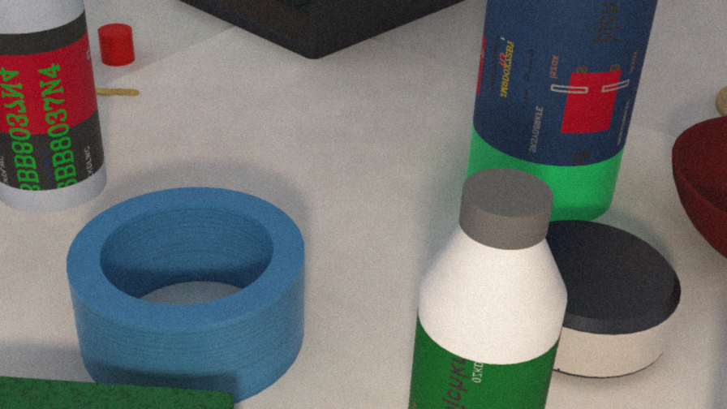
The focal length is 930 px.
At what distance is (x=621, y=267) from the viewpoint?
43.7cm

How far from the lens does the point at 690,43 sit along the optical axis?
75.4 centimetres

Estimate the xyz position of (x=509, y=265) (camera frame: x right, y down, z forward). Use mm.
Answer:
(48, 20, 306)

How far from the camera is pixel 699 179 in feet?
1.75

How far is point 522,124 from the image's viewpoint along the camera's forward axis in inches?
19.51

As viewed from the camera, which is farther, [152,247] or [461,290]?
[152,247]

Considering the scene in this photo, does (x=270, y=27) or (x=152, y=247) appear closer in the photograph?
(x=152, y=247)

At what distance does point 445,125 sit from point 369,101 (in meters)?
0.06

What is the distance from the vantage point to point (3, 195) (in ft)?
1.70

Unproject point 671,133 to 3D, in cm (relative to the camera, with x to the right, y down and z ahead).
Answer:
(20.7, -4.8, 62.5)

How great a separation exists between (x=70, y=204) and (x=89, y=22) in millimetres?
270

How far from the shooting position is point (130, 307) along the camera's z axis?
0.38 metres

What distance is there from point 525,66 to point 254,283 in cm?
18.7

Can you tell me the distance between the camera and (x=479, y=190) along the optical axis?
1.010 ft

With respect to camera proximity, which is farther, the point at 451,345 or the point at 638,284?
the point at 638,284

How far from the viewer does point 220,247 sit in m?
0.46

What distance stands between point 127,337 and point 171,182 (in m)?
0.18
